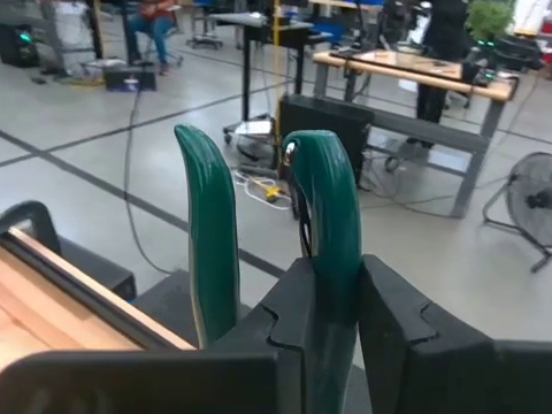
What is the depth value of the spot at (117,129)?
It's 331.9 centimeters away.
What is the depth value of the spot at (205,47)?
It's 637.5 centimeters away.
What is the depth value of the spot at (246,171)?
It's 274.5 centimeters away.
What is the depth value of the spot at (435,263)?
It's 199.4 centimeters away.
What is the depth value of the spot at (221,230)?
It's 10.1 centimeters away.
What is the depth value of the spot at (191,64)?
It's 542.9 centimeters away.
